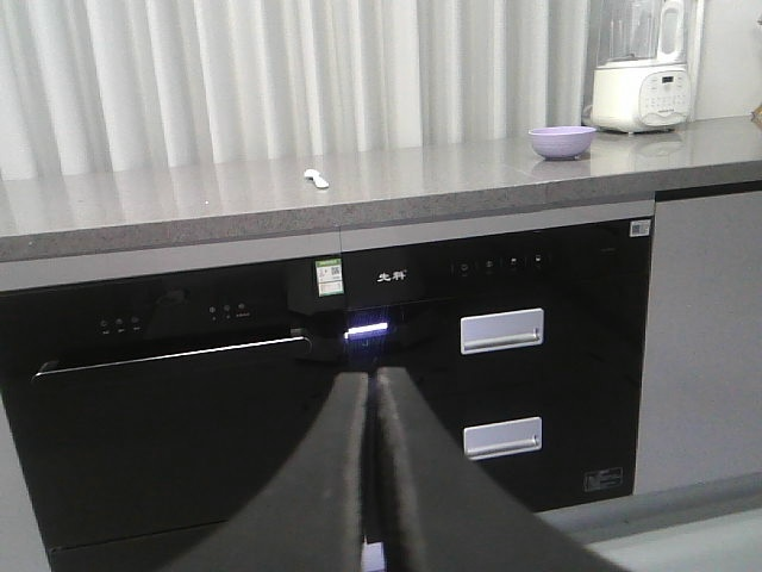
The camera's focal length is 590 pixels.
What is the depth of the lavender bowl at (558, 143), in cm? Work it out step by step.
Physical size ~ 11.1 cm
Endpoints: (531, 143), (589, 143)
Apparent size = 589 - 531 = 58 px
Depth = focal length * physical size / apparent size = 590 * 11.1 / 58 = 112.9 cm
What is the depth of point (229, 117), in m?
1.536
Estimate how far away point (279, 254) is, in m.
0.991
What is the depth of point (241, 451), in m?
1.082
